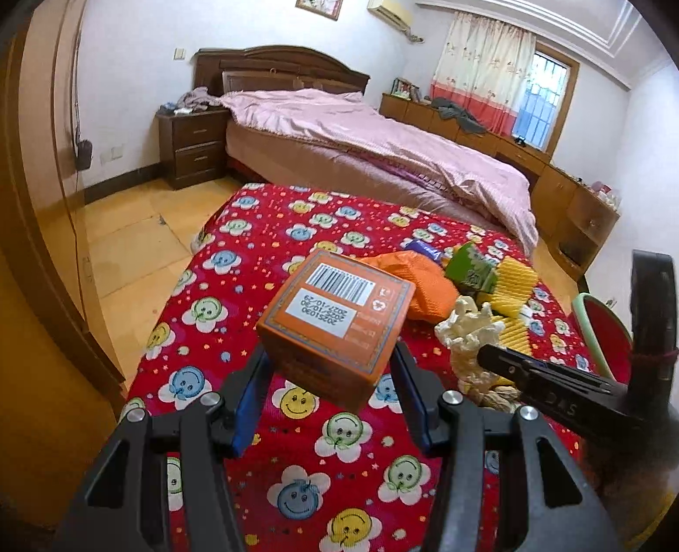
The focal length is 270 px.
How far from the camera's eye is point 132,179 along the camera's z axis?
4.620 ft

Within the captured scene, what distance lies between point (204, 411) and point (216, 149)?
1.894m

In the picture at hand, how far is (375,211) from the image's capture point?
442mm

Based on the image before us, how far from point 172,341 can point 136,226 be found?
139.9 cm

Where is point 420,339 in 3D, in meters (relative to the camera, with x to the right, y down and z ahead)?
(0.079, 0.061, 0.249)

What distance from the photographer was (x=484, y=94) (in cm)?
246.7

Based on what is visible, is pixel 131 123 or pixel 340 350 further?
pixel 131 123

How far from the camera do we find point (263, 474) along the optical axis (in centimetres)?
13.3

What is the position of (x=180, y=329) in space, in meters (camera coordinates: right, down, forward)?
(-0.137, 0.046, 0.199)

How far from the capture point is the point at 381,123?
1.856m

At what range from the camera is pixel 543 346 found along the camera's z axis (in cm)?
27.2

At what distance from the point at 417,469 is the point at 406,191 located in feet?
3.233

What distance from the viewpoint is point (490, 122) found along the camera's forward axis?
2580 mm

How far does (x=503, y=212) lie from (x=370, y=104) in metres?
3.018

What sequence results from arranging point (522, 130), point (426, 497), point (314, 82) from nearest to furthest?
1. point (426, 497)
2. point (314, 82)
3. point (522, 130)

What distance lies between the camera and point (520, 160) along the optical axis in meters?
2.381

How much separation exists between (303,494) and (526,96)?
13.361ft

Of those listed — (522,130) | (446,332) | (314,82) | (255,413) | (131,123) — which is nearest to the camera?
(255,413)

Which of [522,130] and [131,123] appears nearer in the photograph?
[131,123]

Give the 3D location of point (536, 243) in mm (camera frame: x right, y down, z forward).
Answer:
(731, -121, 794)

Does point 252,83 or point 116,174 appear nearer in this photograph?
point 116,174

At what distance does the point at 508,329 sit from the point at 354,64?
10.761ft

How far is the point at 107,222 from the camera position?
44.00 inches
